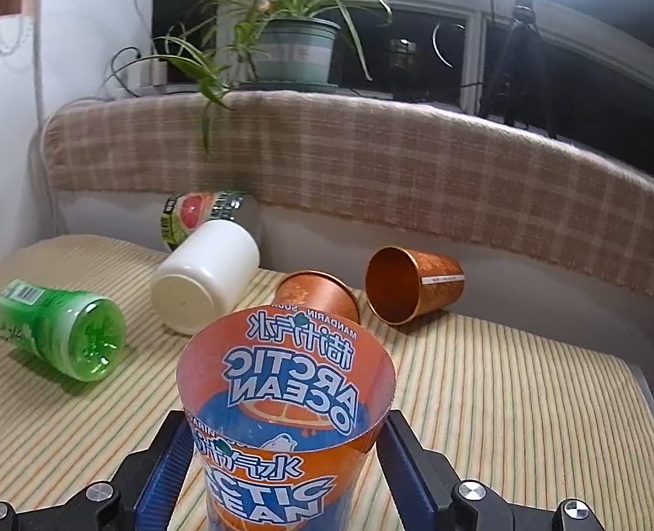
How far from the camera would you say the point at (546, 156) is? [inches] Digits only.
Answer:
12.9
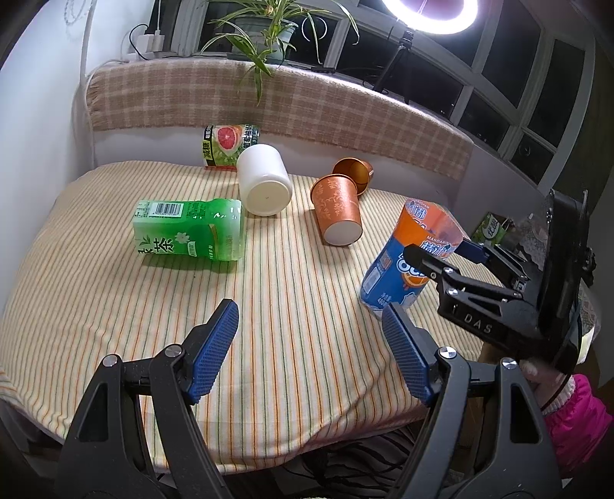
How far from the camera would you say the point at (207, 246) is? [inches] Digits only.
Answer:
8.4
